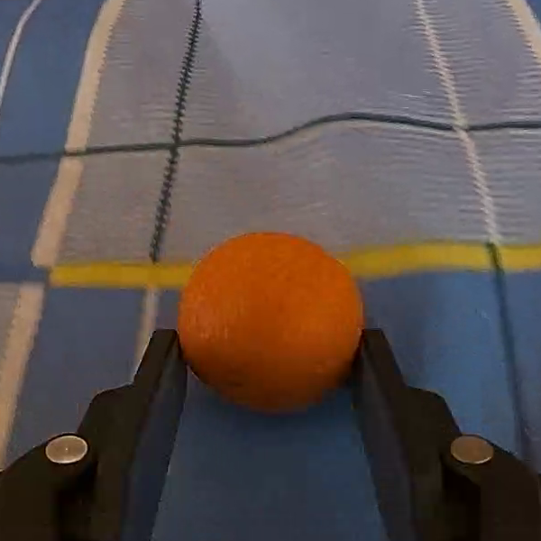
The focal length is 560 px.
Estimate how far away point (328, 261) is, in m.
0.12
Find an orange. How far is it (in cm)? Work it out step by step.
Position in the image: (270, 313)
Edge pixels: (184, 290), (356, 351)
Size in pixels = sqrt((356 - 184)^2 + (351 - 290)^2) = 182 px
Physical size ≈ 3.8 cm
Distance = focal length * physical size / size in pixels = 560 * 3.8 / 182 = 11.7 cm
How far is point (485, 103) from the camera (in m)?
0.17
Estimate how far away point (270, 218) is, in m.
0.16
